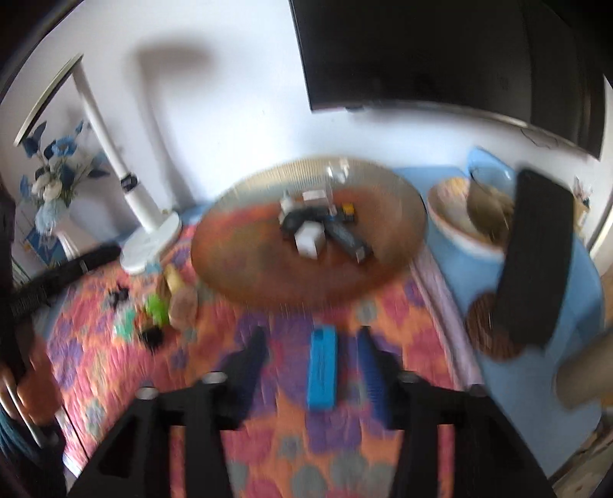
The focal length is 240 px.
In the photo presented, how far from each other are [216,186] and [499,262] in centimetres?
53.3

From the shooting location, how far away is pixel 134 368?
0.23 m

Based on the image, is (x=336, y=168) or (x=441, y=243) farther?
(x=336, y=168)

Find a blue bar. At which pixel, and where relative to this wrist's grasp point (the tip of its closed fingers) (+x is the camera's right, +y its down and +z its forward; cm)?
[323,368], offset (1.1, 4.8, 6.6)

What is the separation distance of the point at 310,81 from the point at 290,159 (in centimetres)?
19.3

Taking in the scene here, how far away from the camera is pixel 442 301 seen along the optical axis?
9.23 inches

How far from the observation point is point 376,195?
1.032 feet

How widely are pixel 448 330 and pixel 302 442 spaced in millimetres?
179

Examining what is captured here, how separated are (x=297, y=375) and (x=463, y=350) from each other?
0.557 ft

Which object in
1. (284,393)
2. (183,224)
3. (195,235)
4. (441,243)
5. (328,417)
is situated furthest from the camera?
(183,224)

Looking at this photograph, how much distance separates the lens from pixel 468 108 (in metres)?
0.25

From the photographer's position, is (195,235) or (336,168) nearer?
(195,235)

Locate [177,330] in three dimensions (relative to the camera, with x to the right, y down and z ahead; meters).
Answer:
(-0.169, 0.076, 0.263)

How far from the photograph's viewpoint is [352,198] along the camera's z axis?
0.33 m

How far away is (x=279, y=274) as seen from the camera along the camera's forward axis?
0.29m

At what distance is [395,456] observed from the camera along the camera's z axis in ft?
0.47

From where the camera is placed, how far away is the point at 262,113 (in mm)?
349

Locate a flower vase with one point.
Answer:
(50, 203)

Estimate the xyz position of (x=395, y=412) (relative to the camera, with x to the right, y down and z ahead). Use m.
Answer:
(0.026, 0.043, 0.060)
